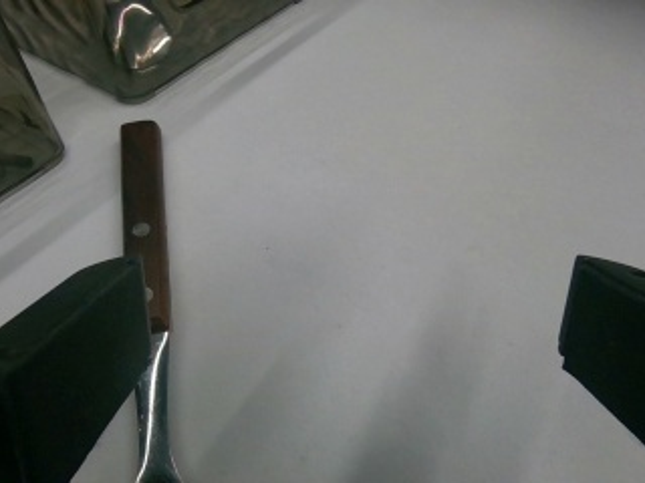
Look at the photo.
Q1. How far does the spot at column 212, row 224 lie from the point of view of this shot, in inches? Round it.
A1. Around 7 in

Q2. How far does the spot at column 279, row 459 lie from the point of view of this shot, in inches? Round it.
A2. Around 5 in

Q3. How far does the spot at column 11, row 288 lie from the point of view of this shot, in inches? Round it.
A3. Around 6 in

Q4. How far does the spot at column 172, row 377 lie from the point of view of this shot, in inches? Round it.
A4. Around 5 in

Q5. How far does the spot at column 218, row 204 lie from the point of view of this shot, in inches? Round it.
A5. Around 7 in

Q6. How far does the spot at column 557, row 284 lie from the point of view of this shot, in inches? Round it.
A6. Around 6 in

